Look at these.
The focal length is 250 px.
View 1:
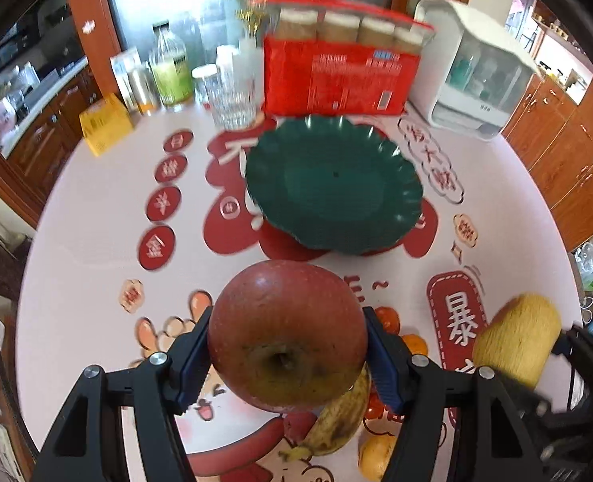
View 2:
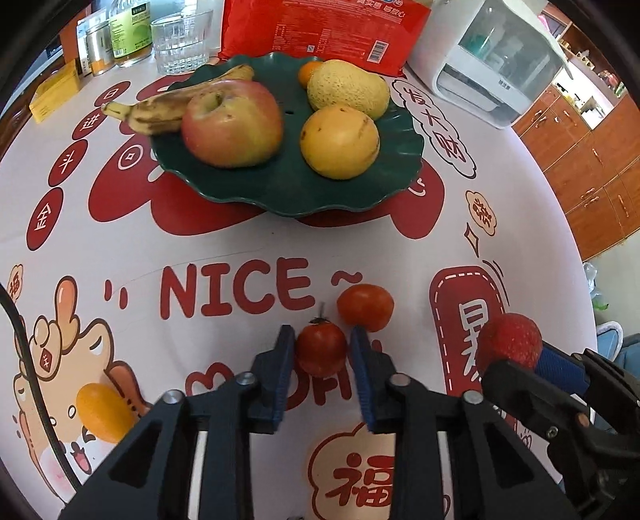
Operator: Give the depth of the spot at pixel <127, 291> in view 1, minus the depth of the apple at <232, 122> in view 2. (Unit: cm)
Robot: 12.8 centimetres
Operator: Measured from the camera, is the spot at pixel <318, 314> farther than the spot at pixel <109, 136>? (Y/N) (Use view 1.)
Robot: N
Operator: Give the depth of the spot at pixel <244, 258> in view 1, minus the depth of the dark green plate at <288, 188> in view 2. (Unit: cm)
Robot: 11.7 centimetres
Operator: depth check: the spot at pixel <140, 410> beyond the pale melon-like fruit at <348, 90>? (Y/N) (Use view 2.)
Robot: N
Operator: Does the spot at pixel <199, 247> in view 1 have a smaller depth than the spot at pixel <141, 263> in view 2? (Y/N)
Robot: N
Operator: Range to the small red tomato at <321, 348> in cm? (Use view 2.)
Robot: 11.2 centimetres
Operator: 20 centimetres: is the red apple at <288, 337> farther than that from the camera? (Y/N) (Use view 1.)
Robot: N
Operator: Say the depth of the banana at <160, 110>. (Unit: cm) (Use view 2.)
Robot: 11.3 centimetres
